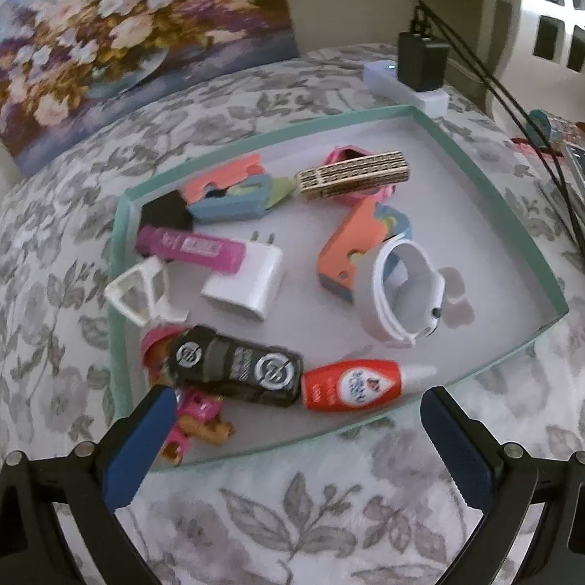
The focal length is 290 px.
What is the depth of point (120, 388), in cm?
15.5
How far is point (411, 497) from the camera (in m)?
0.131
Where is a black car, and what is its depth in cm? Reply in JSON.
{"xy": [239, 370], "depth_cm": 13.4}
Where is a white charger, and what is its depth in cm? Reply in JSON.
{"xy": [250, 282], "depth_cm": 16.6}
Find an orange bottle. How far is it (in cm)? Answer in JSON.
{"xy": [353, 387], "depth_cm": 14.3}
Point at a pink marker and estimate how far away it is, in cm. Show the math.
Pixel: (191, 246)
Endpoints: (188, 263), (194, 232)
Apparent span = √((194 - 188)² + (263 - 232)²) = 32 px
True span ≈ 1.9 cm
Distance = focal length · true span / apparent span = 290 · 1.9 / 32 = 17.2 cm
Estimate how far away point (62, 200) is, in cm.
29.3
